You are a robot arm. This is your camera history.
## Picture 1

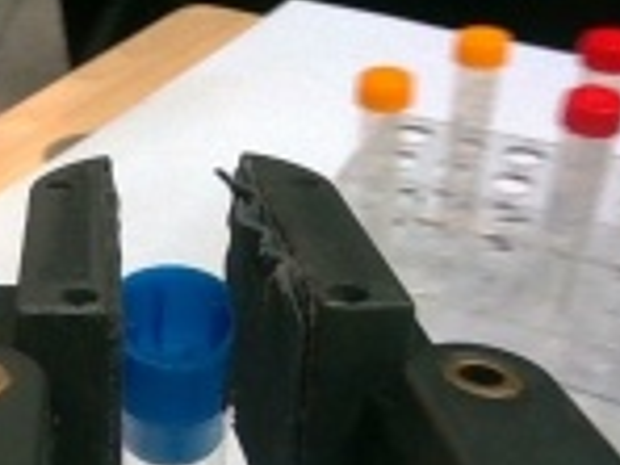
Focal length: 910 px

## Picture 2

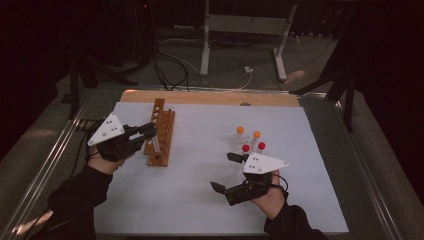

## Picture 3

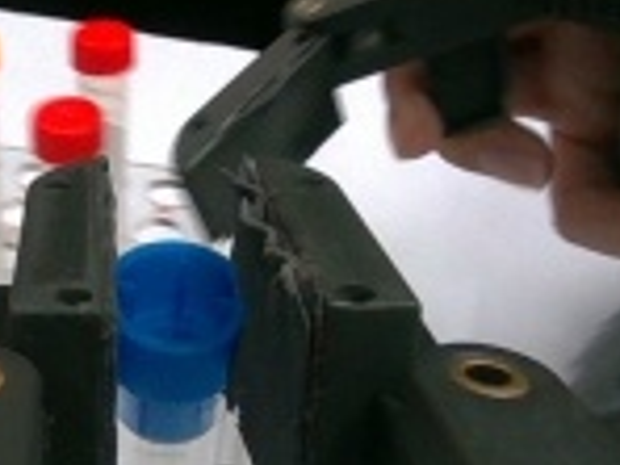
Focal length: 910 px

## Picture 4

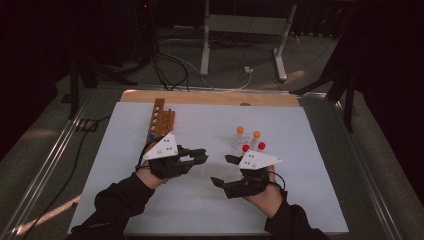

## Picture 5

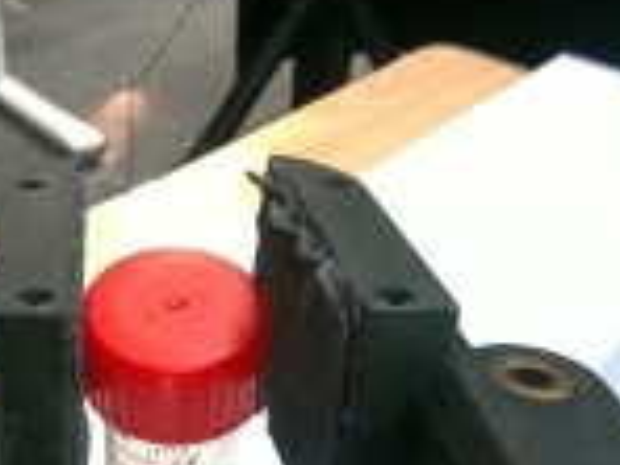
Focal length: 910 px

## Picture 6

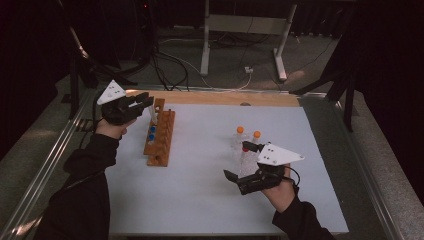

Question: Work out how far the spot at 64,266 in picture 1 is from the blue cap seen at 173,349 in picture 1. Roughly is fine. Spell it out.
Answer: Two centimetres.

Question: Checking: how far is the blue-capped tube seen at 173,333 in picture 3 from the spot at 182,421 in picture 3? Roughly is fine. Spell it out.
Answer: One centimetre.

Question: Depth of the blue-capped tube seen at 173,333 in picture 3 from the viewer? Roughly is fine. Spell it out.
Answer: Nine centimetres.

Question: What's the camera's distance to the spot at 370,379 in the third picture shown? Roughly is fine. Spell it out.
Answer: Eight centimetres.

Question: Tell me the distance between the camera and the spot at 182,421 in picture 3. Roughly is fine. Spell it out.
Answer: Ten centimetres.

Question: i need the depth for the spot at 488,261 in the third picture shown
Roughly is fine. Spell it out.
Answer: Forty-three centimetres.

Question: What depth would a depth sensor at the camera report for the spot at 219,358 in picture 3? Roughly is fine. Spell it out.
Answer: Nine centimetres.

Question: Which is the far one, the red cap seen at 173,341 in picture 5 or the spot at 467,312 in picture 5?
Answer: The spot at 467,312 in picture 5.

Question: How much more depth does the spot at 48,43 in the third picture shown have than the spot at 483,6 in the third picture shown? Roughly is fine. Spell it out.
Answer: Thirty-five centimetres.

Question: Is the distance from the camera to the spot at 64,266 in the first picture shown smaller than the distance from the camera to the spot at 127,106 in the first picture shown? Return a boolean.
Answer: True

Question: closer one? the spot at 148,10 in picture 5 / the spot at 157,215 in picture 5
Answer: The spot at 157,215 in picture 5.

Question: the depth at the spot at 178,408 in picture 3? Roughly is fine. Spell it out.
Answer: Nine centimetres.

